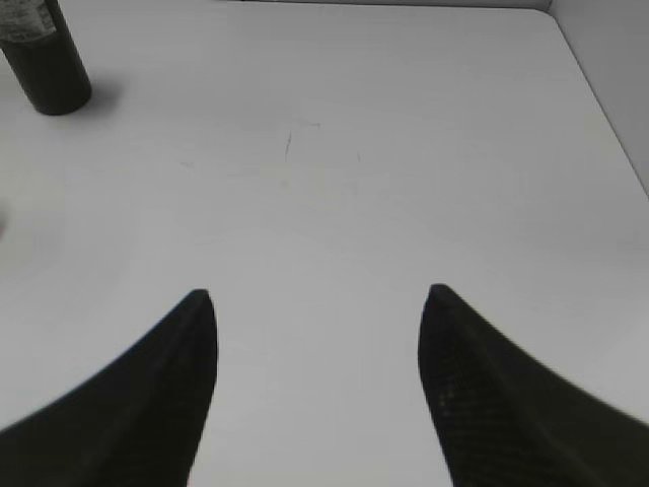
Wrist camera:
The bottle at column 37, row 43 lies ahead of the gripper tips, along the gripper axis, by 360 millimeters.
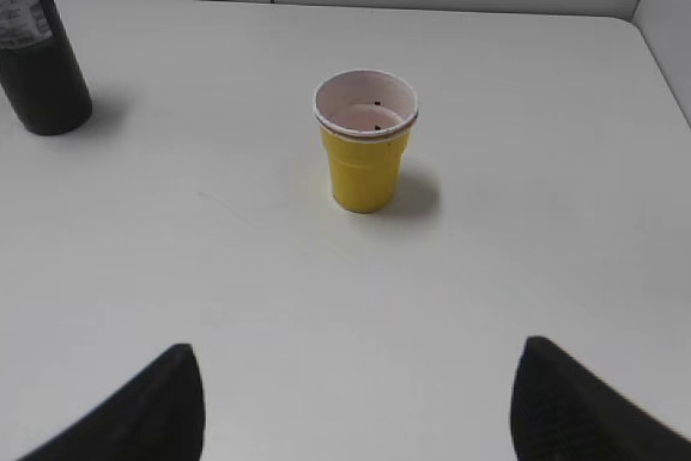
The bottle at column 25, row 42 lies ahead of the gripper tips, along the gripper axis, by 355 millimeters.
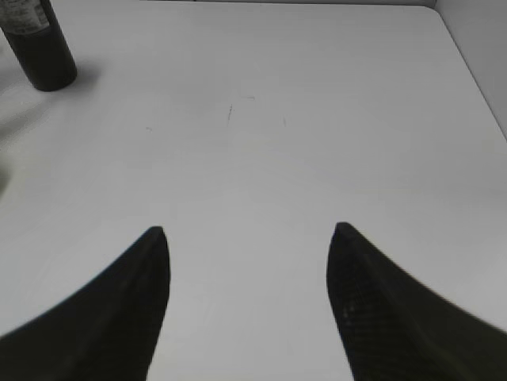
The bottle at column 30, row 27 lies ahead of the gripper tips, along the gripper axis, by 356 millimeters.
